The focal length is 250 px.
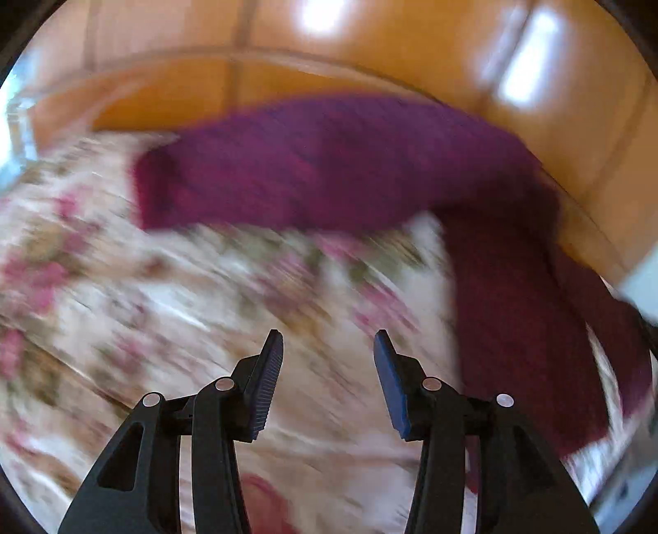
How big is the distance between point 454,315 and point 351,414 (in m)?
0.15

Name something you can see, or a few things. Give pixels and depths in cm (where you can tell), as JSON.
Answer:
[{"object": "floral cloth", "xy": [164, 296], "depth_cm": 18.1}, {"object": "dark magenta knitted garment", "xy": [337, 164]}, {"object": "glossy orange-brown tiled floor", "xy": [411, 49]}]

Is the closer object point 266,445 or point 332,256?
point 266,445

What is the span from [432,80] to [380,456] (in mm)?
457

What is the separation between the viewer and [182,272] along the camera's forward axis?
0.20 metres

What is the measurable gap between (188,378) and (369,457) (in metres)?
0.15

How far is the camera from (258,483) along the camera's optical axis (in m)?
0.12

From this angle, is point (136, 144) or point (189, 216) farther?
point (136, 144)

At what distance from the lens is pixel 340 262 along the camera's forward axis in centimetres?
25.0

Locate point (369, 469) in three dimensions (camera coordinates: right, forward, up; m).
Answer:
(0.030, 0.144, -0.147)

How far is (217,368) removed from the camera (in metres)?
0.17

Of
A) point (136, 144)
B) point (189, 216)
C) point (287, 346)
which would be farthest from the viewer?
point (136, 144)

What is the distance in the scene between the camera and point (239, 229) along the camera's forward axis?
242mm

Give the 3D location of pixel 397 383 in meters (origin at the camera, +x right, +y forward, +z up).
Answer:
(0.024, 0.079, -0.038)

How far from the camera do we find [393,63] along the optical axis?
10.37 inches

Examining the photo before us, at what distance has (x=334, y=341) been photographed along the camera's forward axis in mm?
205

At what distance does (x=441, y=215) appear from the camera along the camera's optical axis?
0.34 meters

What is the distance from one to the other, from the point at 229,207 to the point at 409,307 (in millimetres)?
209
